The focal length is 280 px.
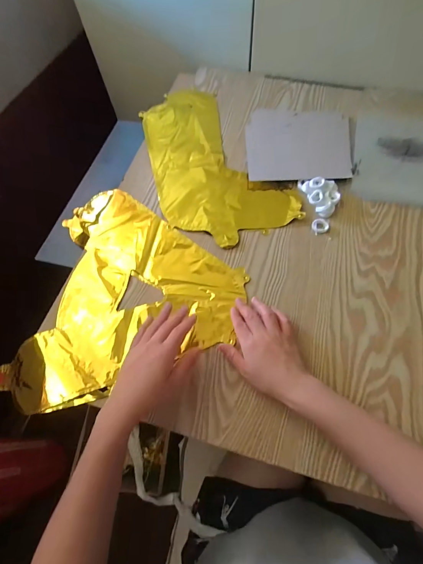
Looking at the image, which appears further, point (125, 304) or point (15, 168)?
point (15, 168)

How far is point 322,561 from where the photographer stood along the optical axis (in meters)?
0.281

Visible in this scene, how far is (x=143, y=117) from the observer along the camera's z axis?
2.150ft

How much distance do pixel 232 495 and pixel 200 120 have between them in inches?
29.02

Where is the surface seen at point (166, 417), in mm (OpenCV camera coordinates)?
(-60, 179, 372)

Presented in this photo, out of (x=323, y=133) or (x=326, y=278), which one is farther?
(x=323, y=133)

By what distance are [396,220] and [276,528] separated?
50.5cm

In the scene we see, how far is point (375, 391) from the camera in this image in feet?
1.238

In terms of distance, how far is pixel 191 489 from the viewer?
1.951 ft

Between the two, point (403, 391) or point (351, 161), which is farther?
point (351, 161)

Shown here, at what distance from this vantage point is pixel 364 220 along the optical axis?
502 millimetres

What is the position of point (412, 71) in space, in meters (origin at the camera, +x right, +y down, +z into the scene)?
(0.497, -0.519, 0.699)

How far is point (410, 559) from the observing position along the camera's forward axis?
45.1 centimetres

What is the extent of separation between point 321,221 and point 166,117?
0.432m

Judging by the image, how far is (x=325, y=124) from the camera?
0.621 meters

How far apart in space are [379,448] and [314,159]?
19.99 inches

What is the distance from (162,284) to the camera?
46.3cm

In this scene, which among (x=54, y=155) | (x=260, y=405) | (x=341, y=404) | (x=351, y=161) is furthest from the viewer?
(x=54, y=155)

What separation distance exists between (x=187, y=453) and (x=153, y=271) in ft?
1.402

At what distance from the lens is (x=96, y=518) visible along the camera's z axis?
0.957ft

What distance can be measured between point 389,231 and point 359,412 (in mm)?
326

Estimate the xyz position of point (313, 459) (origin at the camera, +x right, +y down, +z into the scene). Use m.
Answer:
(0.124, 0.215, 0.343)

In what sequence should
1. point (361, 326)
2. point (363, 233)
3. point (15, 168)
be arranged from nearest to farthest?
point (361, 326)
point (363, 233)
point (15, 168)
